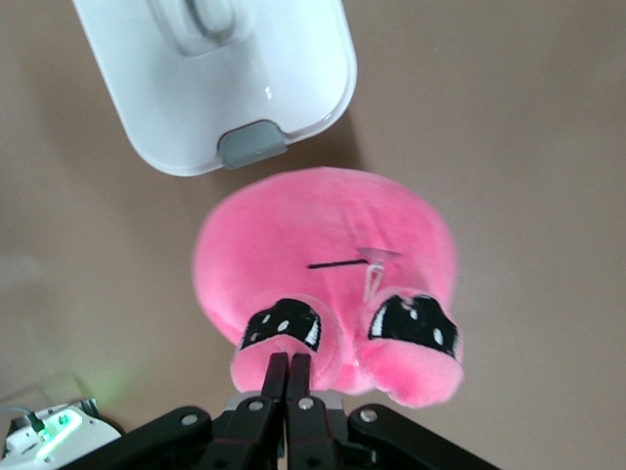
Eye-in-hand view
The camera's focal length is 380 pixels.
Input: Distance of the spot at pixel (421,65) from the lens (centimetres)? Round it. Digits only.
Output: 48
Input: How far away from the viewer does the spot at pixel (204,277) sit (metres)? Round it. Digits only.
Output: 0.22
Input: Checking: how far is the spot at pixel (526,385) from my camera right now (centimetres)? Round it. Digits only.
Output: 55
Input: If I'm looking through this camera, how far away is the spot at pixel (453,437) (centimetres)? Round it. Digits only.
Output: 58
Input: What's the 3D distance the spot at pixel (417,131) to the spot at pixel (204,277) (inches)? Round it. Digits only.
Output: 15
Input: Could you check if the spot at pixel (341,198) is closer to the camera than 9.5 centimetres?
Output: no
